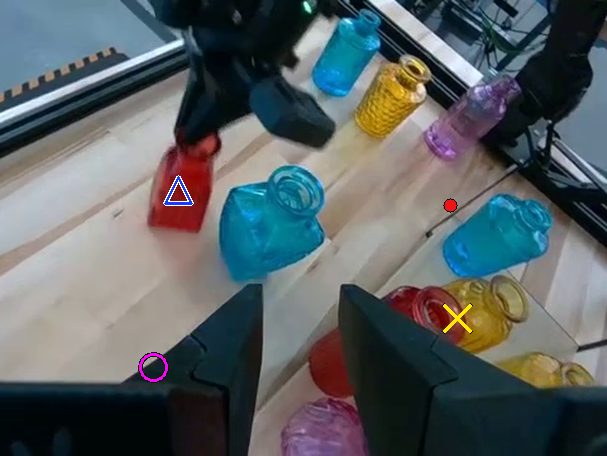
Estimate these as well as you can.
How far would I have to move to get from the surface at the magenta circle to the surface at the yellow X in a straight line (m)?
0.22 m

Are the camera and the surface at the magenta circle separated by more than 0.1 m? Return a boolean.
false

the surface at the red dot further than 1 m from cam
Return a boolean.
false

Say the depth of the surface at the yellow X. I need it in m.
0.25 m

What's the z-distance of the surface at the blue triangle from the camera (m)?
0.35 m

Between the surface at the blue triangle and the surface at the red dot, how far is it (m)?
0.39 m

